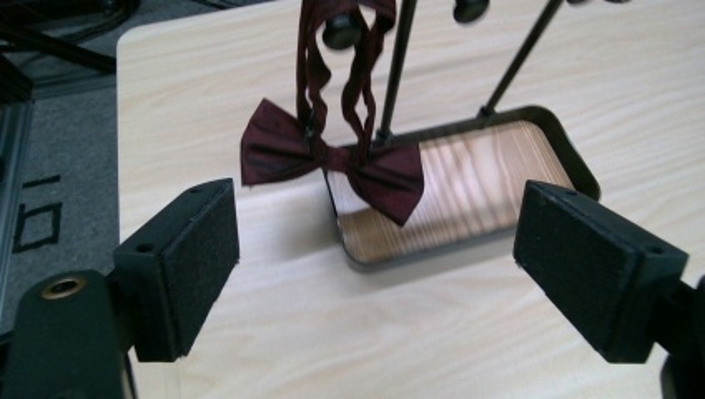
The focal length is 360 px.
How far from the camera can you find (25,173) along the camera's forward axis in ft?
3.351

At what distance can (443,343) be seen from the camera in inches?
9.95

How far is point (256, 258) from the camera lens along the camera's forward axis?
277 millimetres

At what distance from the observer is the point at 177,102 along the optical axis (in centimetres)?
34.2

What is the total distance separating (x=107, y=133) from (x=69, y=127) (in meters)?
0.128

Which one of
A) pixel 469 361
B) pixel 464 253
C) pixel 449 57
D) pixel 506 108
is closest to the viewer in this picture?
pixel 469 361

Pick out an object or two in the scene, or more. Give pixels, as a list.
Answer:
- dark red bow tie (333,163)

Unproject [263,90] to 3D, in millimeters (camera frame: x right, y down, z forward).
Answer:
(-86, -105, 348)

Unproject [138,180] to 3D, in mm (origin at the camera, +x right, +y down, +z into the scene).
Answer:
(-182, -17, 306)

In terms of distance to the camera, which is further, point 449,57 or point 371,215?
point 449,57

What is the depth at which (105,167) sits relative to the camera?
1.030 meters

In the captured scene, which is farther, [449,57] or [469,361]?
[449,57]

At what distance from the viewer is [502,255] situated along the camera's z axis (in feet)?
0.918

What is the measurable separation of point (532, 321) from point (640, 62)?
0.301 meters

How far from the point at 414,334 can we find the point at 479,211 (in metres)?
0.107

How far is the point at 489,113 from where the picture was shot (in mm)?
296

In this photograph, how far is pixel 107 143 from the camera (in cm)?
106.2

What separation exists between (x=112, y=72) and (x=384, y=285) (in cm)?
128.3
